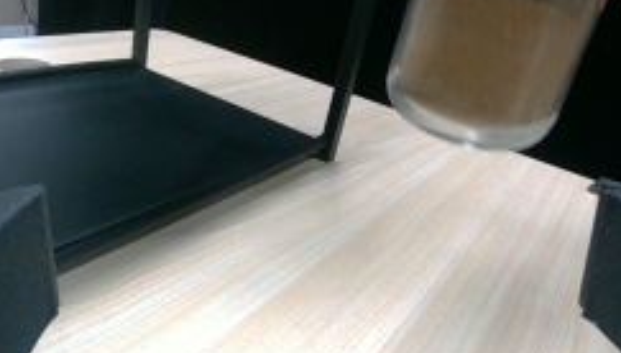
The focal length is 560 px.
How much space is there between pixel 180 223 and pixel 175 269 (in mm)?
42

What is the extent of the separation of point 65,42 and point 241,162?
1.015 feet

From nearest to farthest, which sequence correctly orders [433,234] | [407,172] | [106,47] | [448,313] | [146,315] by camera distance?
1. [146,315]
2. [448,313]
3. [433,234]
4. [407,172]
5. [106,47]

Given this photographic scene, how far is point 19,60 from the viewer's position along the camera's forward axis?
18.63 inches

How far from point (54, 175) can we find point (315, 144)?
18.1 centimetres

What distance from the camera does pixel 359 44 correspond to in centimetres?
36.5

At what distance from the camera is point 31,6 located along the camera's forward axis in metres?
1.688

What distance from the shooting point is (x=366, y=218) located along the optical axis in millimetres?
346

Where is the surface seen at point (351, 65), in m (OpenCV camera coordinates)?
(0.027, -0.075, 0.373)

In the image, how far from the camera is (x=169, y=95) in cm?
45.0

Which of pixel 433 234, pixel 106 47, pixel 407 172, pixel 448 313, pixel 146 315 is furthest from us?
pixel 106 47

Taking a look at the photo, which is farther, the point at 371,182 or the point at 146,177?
the point at 371,182

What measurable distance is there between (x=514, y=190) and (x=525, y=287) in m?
0.148

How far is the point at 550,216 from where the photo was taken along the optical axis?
413 mm

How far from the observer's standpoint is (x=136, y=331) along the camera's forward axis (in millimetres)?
214

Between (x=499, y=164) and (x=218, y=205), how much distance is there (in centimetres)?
27.9

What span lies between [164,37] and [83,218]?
45.5cm

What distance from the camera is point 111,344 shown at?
8.04 inches

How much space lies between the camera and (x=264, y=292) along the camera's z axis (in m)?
0.254

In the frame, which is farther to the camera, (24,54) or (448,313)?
(24,54)

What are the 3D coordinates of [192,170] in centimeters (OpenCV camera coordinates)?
(-7.3, -0.4, 34.0)

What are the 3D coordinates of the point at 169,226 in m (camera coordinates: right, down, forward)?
(-0.074, 0.026, 0.287)

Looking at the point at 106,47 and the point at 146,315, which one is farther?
the point at 106,47
